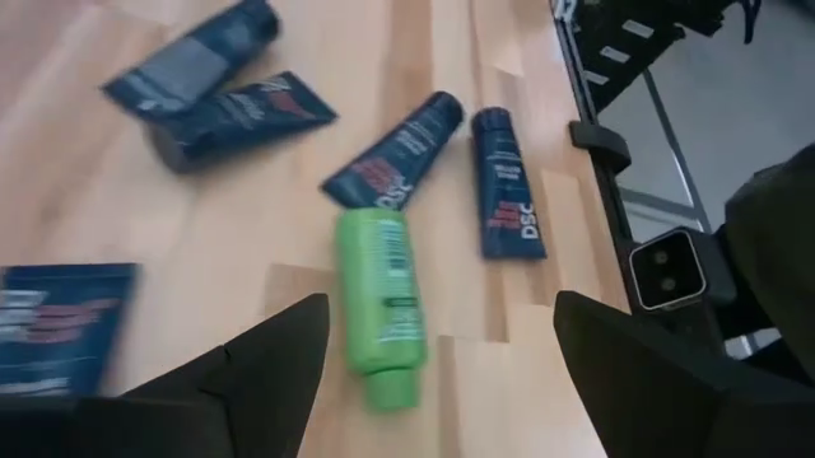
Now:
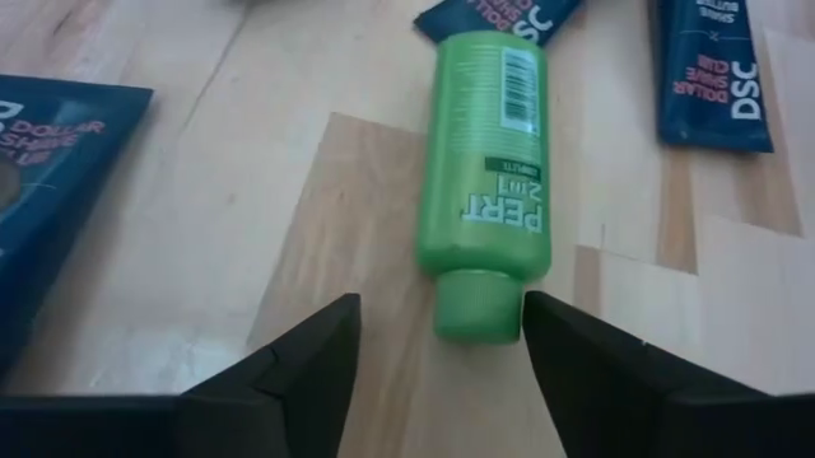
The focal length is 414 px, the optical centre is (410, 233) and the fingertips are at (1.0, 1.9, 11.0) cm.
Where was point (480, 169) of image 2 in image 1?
[381, 307]
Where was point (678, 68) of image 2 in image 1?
[490, 210]
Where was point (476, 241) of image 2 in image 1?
[385, 353]
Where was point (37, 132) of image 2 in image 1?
[63, 314]
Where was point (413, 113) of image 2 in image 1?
[327, 256]
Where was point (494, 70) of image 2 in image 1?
[378, 237]
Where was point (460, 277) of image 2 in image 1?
[378, 376]
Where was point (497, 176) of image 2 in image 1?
[391, 309]
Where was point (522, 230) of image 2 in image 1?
[410, 341]
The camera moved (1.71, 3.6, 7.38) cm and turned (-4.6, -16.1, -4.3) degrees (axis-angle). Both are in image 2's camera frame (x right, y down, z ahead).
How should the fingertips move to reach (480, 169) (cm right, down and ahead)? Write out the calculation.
In image 1: (381, 307)
Lens distortion: small
Corrected for the turn = (381, 307) rotated by (4.6, 16.1, 4.3) degrees = (494, 276)
Shift in y = 276 - 169 = 107 px
Pixels from centre = 276 - 233 = 43 px
Depth = (focal length * move down - pixels from centre * move ahead) / shift = (414 * 3.6 - 43 * 7.38) / 107 = (1490.4 - 317.34) / 107 = 1173.06 / 107 = 11.0 cm
Right of the camera = (x - centre x) * depth / focal length = (480 - 410) * 11.0 / 414 = 1.9 cm
Down from the camera = (y - centre y) * depth / focal length = (169 - 233) * 11.0 / 414 = -1.7 cm
From the fingertips = (right, down, depth) - fingertips = (1.9, -1.7, 11.0) - (1.0, 1.9, 11.0) = (0.9, -3.6, 0.0) cm
Between the fingers? no
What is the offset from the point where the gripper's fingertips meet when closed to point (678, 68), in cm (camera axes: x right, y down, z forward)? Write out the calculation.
In image 1: (490, 210)
Lens distortion: small
Corrected for the turn = (490, 210) rotated by (4.6, 16.1, 4.3) degrees = (626, 184)
Shift in y = 184 - 68 = 116 px
Pixels from centre = 184 - 233 = -49 px
Depth = (focal length * move down - pixels from centre * move ahead) / shift = (414 * 3.6 - (-49) * 7.38) / 116 = (1490.4 - (-361.62)) / 116 = 1852.02 / 116 = 16.0 cm
Right of the camera ~ 10.6 cm
Down from the camera ~ -6.5 cm
From the fingertips = (right, down, depth) - fingertips = (10.6, -6.5, 16.0) - (1.0, 1.9, 11.0) = (9.6, -8.4, 5.0) cm
Between the fingers? no
